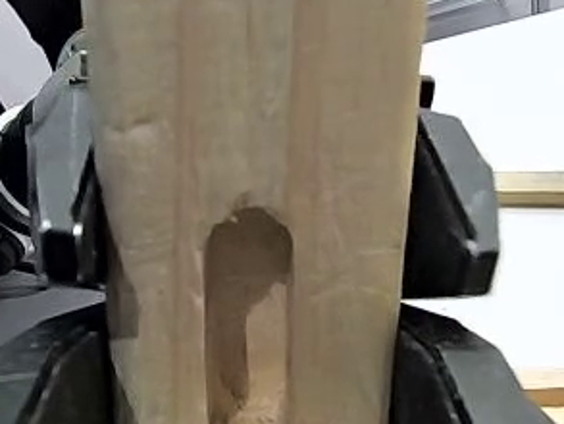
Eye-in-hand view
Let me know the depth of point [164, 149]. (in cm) 7.2 centimetres.
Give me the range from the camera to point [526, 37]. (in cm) 62.2 centimetres.
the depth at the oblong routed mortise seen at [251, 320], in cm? 7.9 centimetres.
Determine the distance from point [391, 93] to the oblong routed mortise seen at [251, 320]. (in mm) 34 millimetres.
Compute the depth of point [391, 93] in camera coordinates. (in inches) 2.9 inches.
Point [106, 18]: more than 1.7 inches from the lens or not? Yes.
